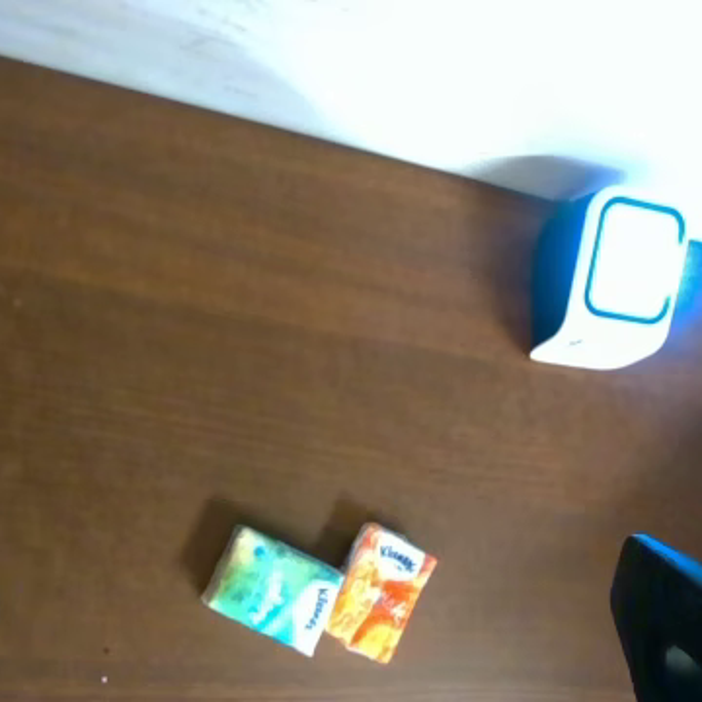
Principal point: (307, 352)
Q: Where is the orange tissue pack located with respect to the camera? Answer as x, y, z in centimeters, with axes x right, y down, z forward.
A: [5.4, 13.9, 41.6]
